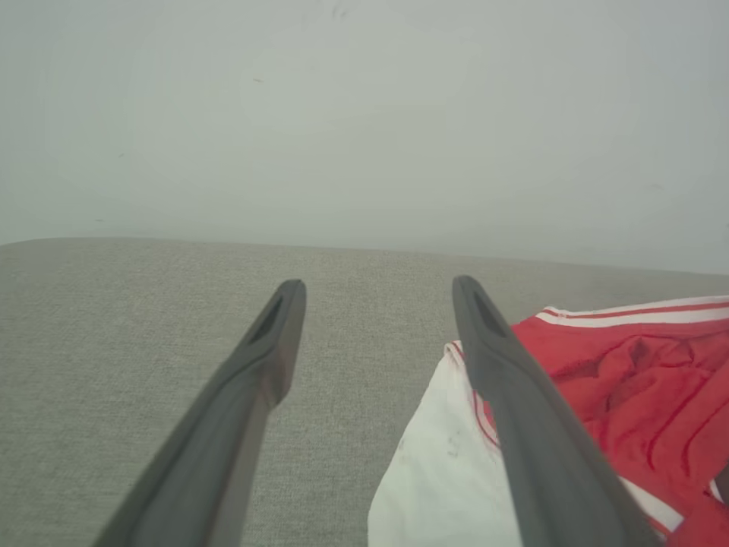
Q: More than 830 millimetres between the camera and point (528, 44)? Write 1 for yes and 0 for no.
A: 0
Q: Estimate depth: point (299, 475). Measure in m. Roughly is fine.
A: about 0.21 metres
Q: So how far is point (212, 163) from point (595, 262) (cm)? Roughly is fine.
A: about 68 centimetres
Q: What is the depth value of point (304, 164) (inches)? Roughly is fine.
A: about 22 inches
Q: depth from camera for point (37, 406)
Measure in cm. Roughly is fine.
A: about 24 centimetres
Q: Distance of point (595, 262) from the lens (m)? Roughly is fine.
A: about 0.66 metres
